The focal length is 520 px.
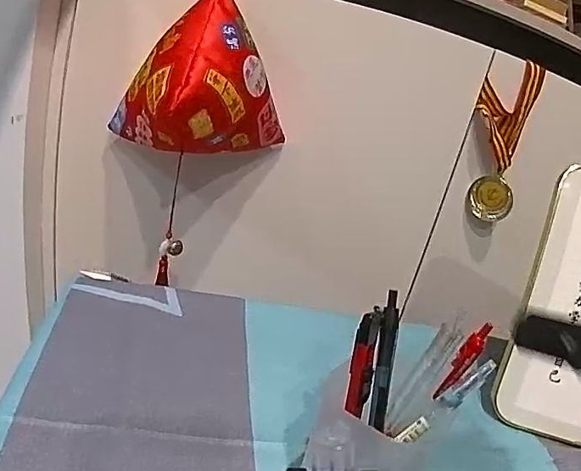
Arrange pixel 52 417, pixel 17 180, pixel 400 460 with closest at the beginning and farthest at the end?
pixel 400 460
pixel 52 417
pixel 17 180

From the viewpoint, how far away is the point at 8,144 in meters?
0.572

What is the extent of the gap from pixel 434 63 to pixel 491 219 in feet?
0.753

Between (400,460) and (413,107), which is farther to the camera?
(413,107)

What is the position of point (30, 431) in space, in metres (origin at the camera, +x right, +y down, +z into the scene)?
(-0.174, 0.118, 0.294)

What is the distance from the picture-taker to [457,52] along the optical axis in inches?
24.12

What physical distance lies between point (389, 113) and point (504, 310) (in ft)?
1.197

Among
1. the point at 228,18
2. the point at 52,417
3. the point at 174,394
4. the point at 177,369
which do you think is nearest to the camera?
the point at 52,417

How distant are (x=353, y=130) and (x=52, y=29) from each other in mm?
403

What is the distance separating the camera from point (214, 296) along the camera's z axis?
49.6 centimetres

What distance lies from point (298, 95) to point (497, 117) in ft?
0.842

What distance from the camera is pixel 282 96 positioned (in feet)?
2.073

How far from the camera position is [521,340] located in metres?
0.200

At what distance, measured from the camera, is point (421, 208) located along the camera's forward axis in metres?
0.697

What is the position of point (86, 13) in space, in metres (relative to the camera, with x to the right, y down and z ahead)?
(-0.252, -0.287, 0.575)

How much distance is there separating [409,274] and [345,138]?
0.223 m

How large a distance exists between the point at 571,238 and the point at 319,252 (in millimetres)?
373

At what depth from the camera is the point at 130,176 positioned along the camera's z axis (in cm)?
66.4

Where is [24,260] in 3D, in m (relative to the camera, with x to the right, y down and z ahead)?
(-0.358, 0.017, 0.638)

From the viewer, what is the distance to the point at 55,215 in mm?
679

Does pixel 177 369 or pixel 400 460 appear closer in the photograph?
pixel 400 460

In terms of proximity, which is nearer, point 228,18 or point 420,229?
point 228,18

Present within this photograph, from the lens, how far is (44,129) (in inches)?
24.39
